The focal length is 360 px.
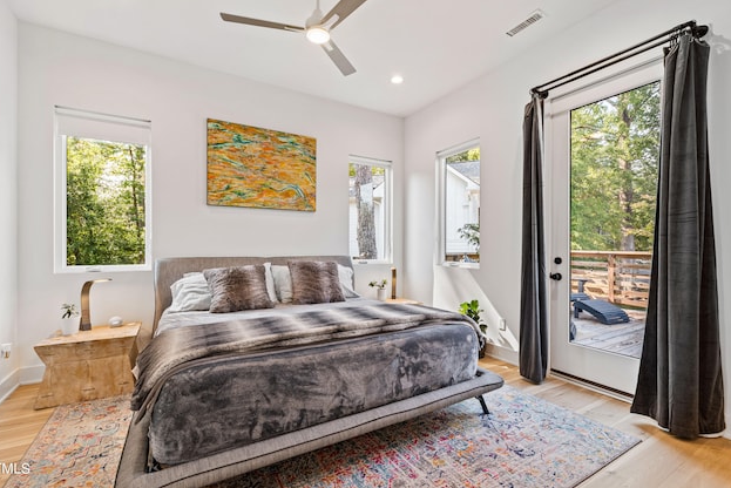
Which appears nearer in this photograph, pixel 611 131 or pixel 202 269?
pixel 611 131

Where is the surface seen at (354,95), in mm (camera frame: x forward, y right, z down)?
(4329, -129, -1816)

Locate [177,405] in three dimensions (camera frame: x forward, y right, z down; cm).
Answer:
(151, -79, 68)

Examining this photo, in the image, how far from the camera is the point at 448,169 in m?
4.49

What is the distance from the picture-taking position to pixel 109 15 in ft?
9.33

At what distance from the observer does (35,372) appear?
3.00 metres

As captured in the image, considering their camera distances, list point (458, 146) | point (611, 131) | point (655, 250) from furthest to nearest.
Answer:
point (458, 146), point (611, 131), point (655, 250)

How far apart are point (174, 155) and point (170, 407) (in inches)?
110

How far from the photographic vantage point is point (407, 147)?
5.01m

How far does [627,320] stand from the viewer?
8.78 feet

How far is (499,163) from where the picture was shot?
12.0 ft

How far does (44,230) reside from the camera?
120 inches

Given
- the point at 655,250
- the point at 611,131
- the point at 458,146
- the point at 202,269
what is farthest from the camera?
the point at 458,146

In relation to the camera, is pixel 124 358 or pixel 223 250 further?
pixel 223 250

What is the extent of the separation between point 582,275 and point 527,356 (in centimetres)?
84

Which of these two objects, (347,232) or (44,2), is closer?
(44,2)

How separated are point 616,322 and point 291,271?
280cm

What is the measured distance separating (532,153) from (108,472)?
144 inches

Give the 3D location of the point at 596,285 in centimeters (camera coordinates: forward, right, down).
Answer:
(288, 188, 34)

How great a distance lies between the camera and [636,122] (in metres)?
2.64

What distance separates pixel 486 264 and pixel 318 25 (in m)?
2.77

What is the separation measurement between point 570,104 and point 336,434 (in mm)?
3147

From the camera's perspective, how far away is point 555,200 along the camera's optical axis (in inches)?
125
